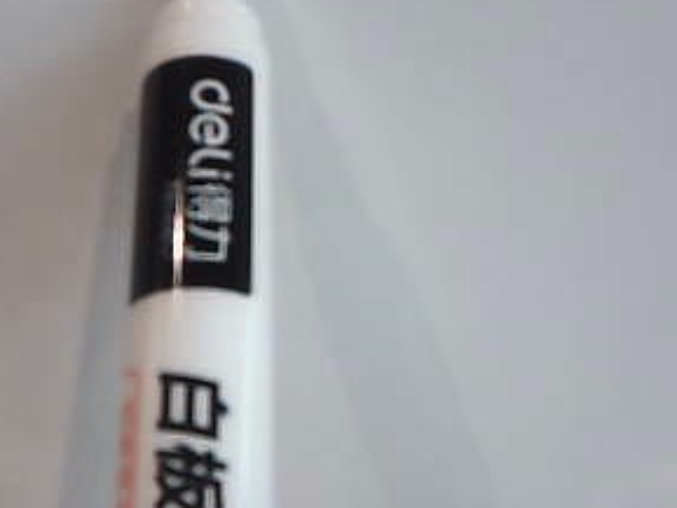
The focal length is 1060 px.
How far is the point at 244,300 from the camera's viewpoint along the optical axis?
107 millimetres

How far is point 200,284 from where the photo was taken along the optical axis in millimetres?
106

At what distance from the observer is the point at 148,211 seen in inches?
4.37

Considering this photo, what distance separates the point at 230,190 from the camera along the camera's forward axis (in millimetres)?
113

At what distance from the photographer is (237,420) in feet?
0.33

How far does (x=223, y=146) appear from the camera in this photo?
4.53 inches
